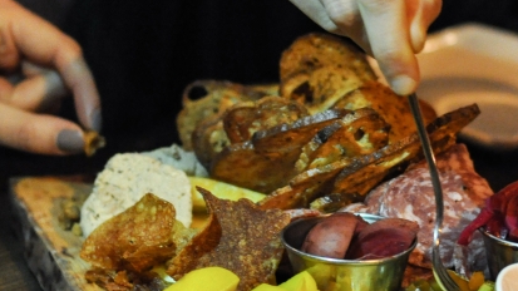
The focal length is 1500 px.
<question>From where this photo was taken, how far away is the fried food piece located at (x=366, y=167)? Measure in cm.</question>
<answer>62.6</answer>
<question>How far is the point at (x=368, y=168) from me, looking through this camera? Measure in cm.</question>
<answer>62.7</answer>
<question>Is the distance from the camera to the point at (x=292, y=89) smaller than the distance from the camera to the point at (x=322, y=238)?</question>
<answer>No</answer>
